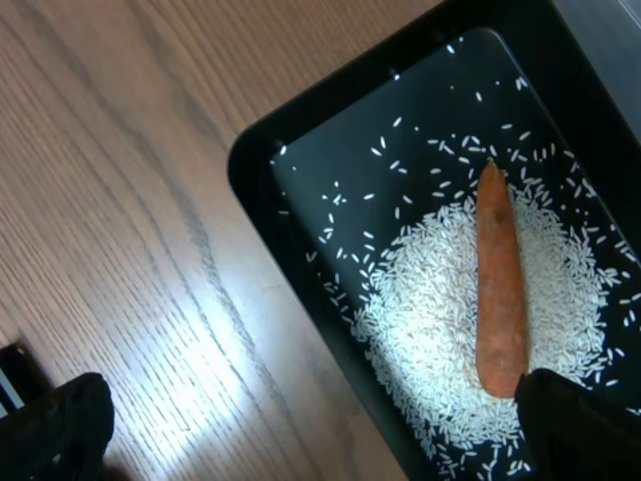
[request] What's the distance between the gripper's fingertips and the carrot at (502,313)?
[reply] about 172 mm
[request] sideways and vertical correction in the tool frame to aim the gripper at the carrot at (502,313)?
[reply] right 103 mm, down 65 mm
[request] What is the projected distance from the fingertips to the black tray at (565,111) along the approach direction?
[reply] about 178 mm
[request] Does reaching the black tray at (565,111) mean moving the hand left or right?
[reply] right
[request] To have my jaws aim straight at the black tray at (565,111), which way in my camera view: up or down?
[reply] up
